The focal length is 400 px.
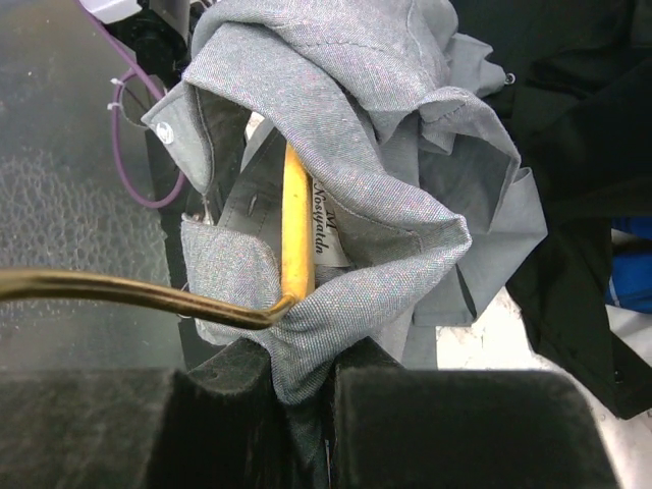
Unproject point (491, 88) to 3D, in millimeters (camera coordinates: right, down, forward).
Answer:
(166, -161, 404)

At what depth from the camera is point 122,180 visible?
1.642 ft

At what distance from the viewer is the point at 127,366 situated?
1.513ft

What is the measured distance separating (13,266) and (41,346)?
0.373 ft

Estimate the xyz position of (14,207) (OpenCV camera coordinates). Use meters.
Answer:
(-0.415, -0.052, 0.525)

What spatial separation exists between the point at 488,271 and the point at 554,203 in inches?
3.15

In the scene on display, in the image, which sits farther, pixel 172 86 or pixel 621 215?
pixel 172 86

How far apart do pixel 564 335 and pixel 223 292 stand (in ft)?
1.166

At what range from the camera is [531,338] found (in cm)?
38.4

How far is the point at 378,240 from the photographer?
0.104 meters

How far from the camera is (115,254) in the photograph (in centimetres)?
48.7

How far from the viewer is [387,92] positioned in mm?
112

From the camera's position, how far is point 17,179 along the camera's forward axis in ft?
1.743

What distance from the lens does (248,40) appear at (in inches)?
4.43

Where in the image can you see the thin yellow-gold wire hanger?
(296, 224)

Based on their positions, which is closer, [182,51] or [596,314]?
[596,314]

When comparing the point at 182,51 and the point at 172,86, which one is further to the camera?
the point at 172,86

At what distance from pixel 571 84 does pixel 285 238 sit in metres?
0.381
